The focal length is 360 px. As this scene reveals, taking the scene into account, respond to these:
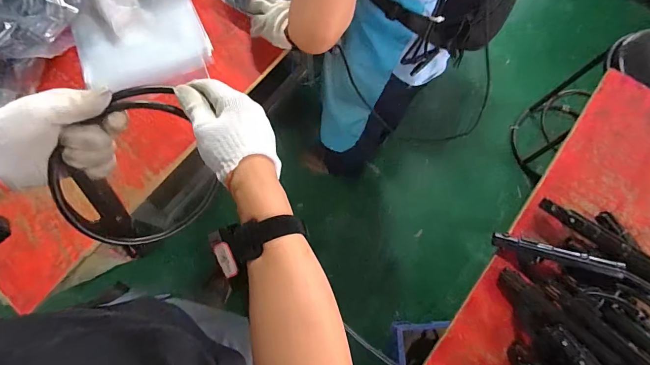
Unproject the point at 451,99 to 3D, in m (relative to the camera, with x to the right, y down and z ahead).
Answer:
(0.597, -0.389, 1.683)

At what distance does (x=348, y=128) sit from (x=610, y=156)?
603 mm

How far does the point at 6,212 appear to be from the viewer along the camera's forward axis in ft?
2.372

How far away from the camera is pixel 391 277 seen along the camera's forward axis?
4.968ft

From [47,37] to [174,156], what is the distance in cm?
33.2

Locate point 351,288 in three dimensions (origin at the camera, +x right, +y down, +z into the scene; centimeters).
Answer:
(11.4, 44.6, 151.7)

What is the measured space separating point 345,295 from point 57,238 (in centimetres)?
106.2

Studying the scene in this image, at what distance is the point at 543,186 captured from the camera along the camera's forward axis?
0.728m

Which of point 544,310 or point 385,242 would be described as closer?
point 544,310

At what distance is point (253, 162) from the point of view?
372 millimetres

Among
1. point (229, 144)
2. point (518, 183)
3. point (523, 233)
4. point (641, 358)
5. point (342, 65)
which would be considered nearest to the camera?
point (229, 144)

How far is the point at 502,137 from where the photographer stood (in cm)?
159.2

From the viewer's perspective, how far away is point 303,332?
1.031 feet

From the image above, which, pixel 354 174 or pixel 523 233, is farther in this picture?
pixel 354 174

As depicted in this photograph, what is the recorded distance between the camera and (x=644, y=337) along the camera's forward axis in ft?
1.835

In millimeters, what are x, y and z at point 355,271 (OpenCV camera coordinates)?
(134, 386, 1558)

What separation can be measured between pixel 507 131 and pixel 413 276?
76.6cm

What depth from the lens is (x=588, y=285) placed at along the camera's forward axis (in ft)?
1.996

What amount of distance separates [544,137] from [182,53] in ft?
4.746

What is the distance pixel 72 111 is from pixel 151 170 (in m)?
0.405

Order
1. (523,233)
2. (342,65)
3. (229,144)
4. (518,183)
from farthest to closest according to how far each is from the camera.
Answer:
(518,183) > (342,65) > (523,233) > (229,144)

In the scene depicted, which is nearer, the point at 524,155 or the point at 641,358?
the point at 641,358

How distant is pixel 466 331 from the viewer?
0.659m
